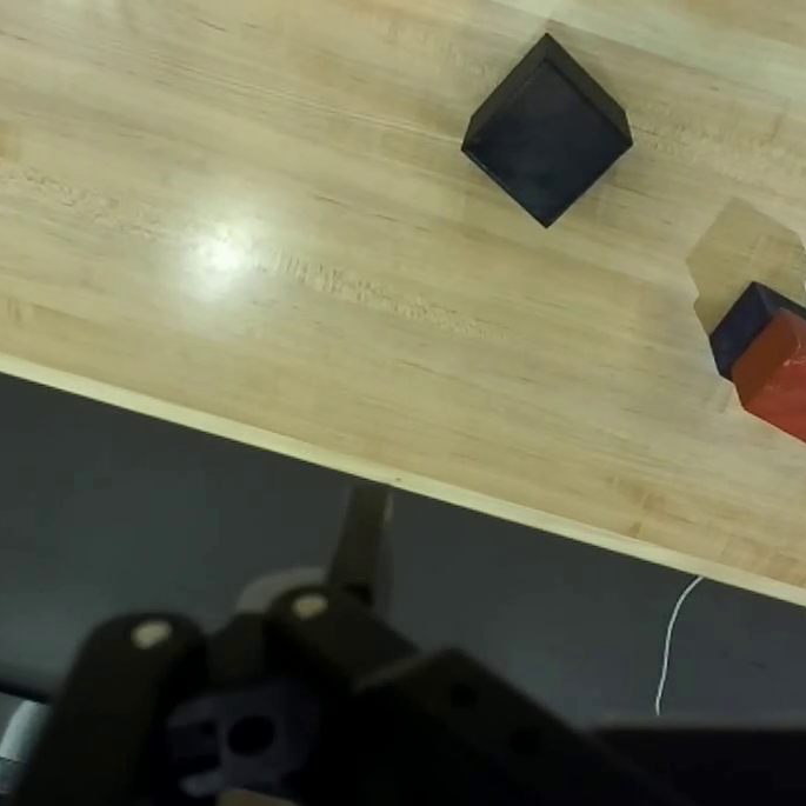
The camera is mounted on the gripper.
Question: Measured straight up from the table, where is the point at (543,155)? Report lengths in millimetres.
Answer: 68 mm

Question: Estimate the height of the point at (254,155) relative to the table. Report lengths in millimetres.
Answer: 0 mm

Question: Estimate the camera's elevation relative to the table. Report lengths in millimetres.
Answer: 537 mm

